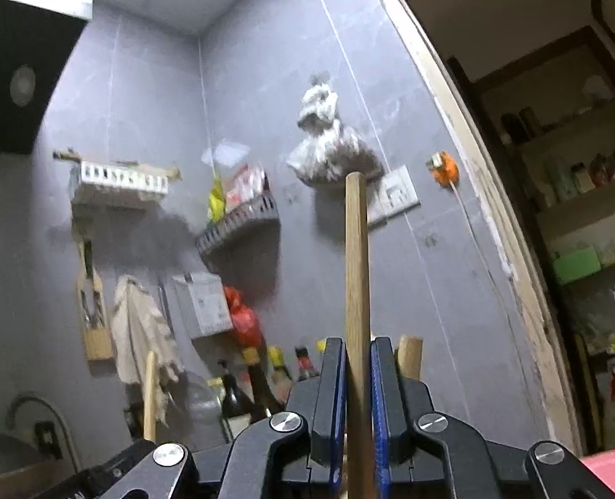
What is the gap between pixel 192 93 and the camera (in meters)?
1.309

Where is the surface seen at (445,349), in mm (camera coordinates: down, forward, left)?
(208, 724, -281)

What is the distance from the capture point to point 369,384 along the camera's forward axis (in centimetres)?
10.5

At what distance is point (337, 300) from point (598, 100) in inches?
70.16

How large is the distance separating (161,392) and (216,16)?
4.727ft

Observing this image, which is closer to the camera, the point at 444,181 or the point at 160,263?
the point at 444,181

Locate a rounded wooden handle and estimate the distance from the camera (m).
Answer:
(410, 353), 0.123 m

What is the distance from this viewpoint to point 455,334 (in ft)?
2.335

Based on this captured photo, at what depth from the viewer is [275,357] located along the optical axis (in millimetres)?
951

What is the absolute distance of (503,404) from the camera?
635 millimetres

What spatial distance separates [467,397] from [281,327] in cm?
52.3

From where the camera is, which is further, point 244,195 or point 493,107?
point 493,107

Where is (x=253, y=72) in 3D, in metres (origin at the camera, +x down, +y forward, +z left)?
(-0.588, 1.159, 0.193)

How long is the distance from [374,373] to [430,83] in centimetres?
83.0

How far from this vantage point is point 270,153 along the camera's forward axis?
3.527ft

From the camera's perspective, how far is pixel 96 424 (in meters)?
0.681

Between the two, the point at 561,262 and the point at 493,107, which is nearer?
the point at 561,262

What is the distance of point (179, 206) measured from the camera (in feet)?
3.610
